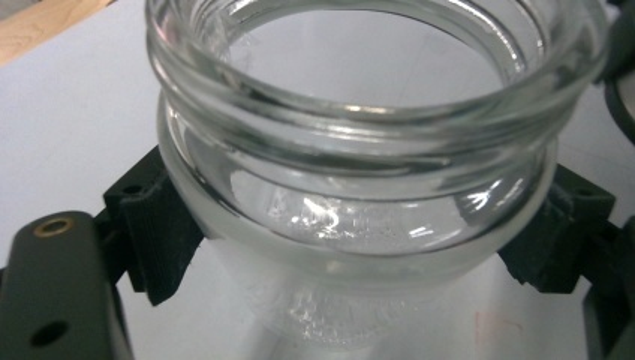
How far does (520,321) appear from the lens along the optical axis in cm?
17.0

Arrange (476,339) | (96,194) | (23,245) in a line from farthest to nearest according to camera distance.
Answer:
(96,194) > (476,339) > (23,245)

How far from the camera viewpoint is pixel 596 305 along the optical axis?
6.4 centimetres

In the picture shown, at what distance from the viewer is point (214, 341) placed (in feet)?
0.52

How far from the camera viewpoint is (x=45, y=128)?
0.23m

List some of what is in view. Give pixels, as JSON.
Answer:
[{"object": "jar", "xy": [352, 186]}]

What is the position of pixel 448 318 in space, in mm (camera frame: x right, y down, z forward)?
(69, 73, 170)

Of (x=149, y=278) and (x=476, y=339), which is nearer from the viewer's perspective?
(x=149, y=278)

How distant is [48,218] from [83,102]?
222 mm

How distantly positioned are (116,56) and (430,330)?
1.034 ft

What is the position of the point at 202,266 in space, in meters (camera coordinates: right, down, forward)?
(-0.063, 0.047, 0.179)

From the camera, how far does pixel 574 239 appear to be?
0.236ft

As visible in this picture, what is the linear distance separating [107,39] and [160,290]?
0.30m

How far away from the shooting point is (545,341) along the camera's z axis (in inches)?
6.53

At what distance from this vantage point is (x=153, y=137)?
0.23 meters

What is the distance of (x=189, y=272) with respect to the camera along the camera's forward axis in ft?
0.58

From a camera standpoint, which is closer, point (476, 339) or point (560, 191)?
point (560, 191)

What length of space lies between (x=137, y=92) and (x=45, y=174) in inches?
3.40
